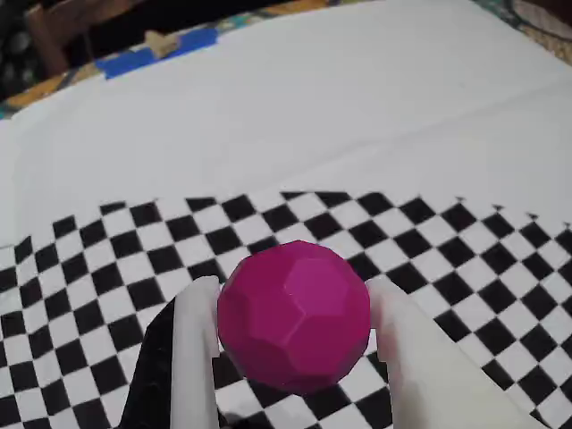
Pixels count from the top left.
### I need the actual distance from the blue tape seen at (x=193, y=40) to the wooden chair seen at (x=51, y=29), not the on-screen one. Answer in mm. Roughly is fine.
I'd say 192 mm.

